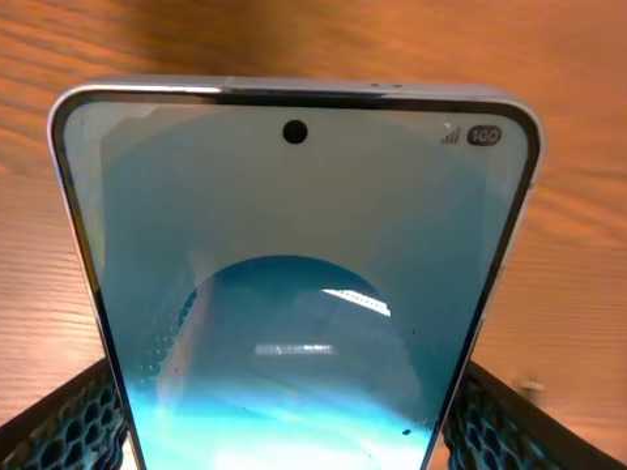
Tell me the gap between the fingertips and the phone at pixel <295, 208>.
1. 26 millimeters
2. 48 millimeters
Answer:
2
